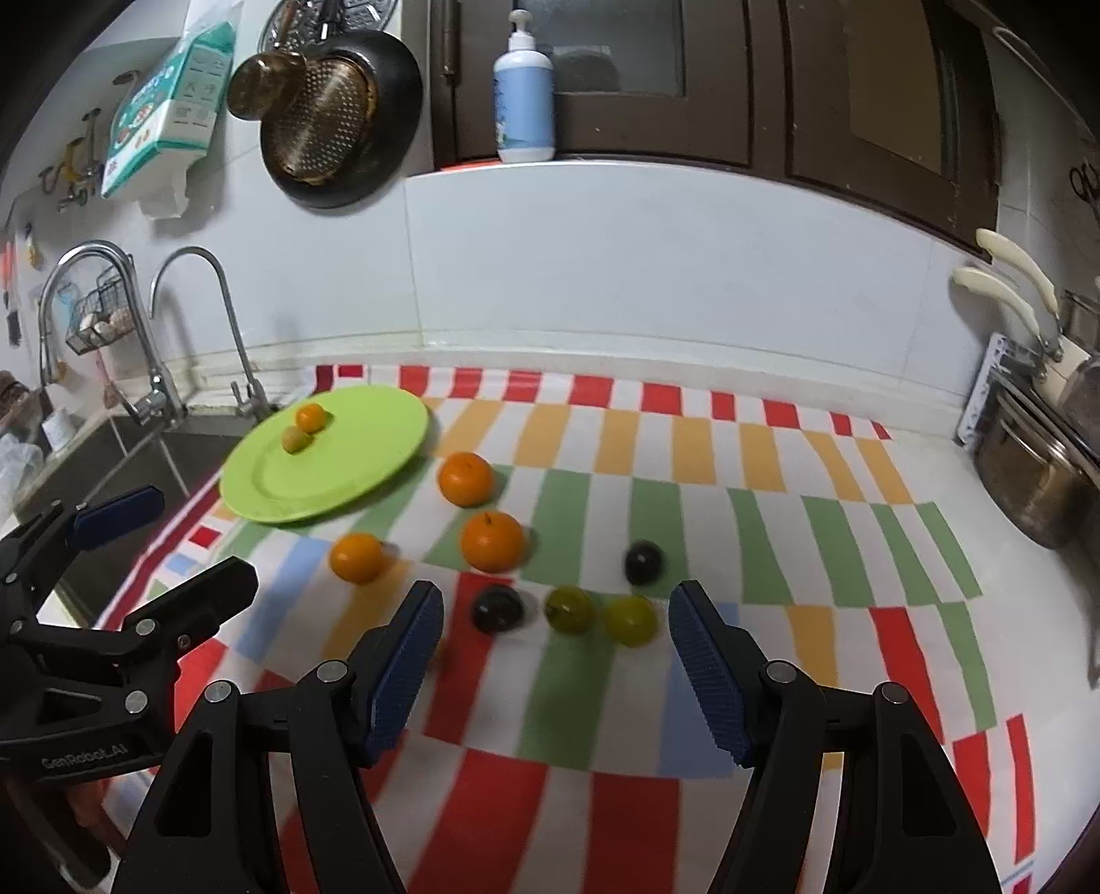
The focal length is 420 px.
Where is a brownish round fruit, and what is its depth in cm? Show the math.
Location: (490, 541)
Edge pixels: (460, 542), (525, 542)
Size in pixels = 525 − 460 = 65 px
Actual size ≈ 4.0 cm
Depth = focal length × actual size / size in pixels = 420 × 4.0 / 65 = 25.8 cm
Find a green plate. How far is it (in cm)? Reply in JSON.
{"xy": [376, 426], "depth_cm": 39.3}
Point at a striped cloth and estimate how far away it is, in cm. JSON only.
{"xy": [551, 762], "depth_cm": 16.7}
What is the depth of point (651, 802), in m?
0.147
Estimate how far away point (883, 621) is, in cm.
20.8
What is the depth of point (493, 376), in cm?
45.6
